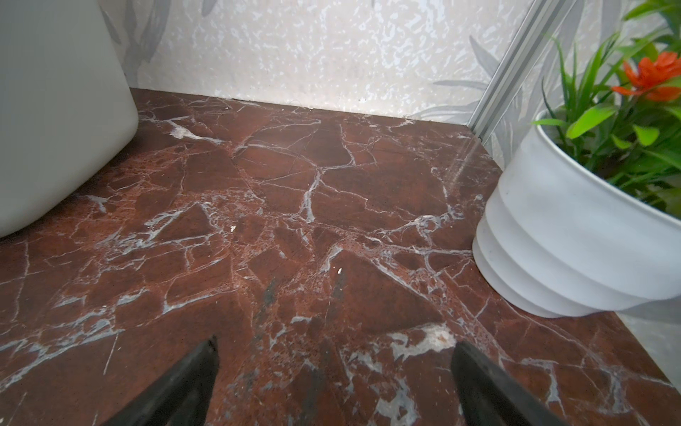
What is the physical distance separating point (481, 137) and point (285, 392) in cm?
49.5

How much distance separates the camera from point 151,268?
183mm

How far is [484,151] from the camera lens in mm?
371

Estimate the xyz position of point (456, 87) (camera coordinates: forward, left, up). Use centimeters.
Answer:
(42.2, -22.0, 20.9)

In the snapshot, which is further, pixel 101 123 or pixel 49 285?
pixel 101 123

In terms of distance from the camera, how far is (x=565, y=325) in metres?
0.198

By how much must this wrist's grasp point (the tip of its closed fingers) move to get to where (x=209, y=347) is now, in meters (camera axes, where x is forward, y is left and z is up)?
(-0.005, 0.044, 0.004)

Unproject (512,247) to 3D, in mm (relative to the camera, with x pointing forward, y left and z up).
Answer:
(176, -133, -23)

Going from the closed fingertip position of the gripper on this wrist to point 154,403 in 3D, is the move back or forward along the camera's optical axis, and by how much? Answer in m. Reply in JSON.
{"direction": "back", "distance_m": 0.031}

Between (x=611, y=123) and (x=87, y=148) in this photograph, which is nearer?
(x=611, y=123)

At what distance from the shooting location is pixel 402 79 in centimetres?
41.0

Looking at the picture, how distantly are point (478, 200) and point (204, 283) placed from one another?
0.302 metres

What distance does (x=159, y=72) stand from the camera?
0.381 m

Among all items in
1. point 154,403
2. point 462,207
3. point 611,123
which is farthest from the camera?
point 462,207

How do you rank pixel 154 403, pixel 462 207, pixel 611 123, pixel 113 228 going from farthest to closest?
pixel 462 207, pixel 113 228, pixel 611 123, pixel 154 403

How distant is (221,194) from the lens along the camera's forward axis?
9.53 inches

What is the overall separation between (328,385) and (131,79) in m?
0.497

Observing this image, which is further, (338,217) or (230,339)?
(338,217)

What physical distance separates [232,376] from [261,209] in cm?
13.2

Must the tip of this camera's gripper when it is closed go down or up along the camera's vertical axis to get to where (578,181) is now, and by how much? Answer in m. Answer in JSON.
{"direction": "up", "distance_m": 0.067}

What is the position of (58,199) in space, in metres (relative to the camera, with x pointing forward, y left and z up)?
(0.192, 0.218, 0.012)

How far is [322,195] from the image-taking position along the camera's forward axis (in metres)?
0.260

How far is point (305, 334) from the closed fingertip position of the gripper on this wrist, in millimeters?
80

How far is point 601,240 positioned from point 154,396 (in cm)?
20.8

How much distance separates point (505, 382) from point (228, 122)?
36.0cm

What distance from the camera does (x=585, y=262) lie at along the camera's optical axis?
5.55 inches

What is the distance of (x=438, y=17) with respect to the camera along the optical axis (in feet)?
1.162
